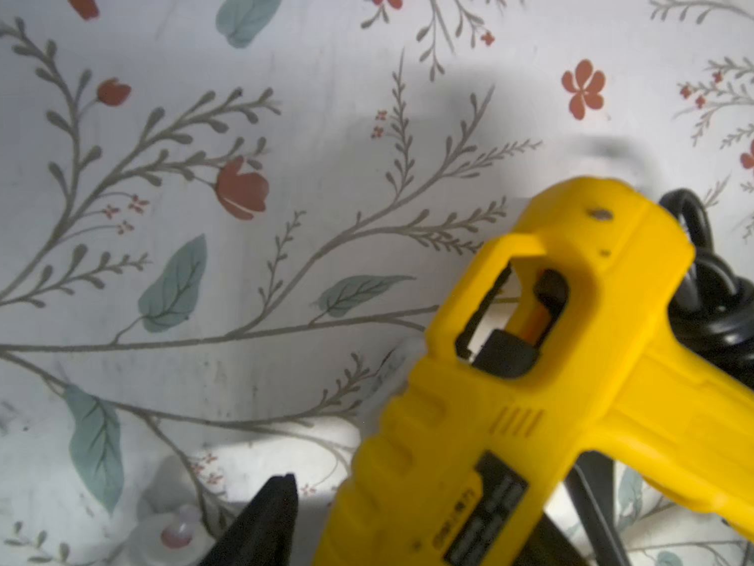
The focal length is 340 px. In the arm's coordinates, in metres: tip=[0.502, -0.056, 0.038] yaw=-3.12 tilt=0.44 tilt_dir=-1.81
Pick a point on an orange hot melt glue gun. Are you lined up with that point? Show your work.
Orange hot melt glue gun: at (469, 456)
Spot straight below the gripper: (380, 452)
Offset right in the picture ≈ 0.012 m
Offset up in the picture ≈ 0.024 m
Picture right, in the arm's axes = (cos(yaw), sin(yaw)) = (cos(-3.12), sin(-3.12)) = (-1.000, -0.022)
Picture up, in the arm's axes = (-sin(yaw), cos(yaw)) = (0.022, -1.000)
Move = offset right × picture right + offset up × picture up = 0.012 × (-1.000, -0.022) + 0.024 × (0.022, -1.000) = (-0.011, -0.024) m
Target = tip + move = (0.502, -0.056) + (-0.011, -0.024) = (0.491, -0.080) m
Distance to move = √((-0.011)² + (-0.024)²) = 0.026 m
Lined up (within 0.02 m)? 0.026 ≥ 0.02, so no
